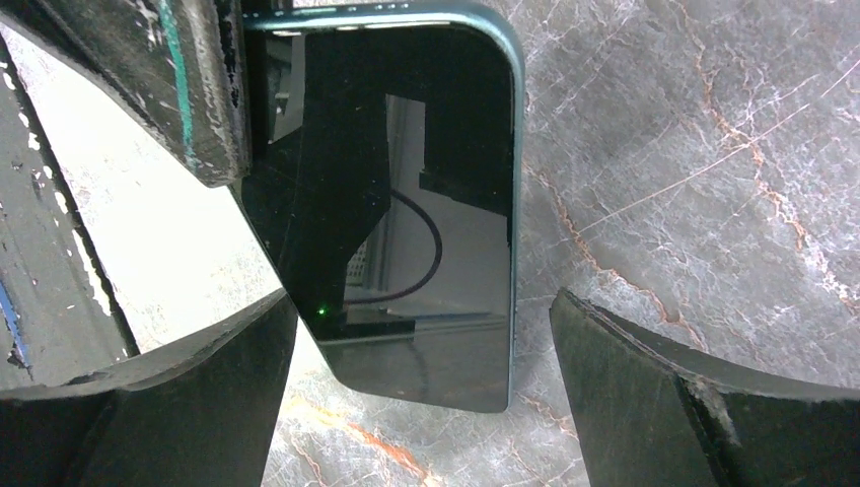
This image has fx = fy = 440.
(1) does the phone fall within 0.1 m of gripper tips
A) Yes
B) No
Solution: A
